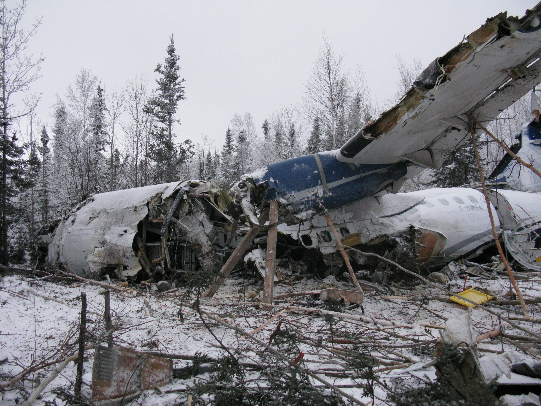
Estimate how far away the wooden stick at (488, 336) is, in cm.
268.4
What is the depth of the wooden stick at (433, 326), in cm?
345.1
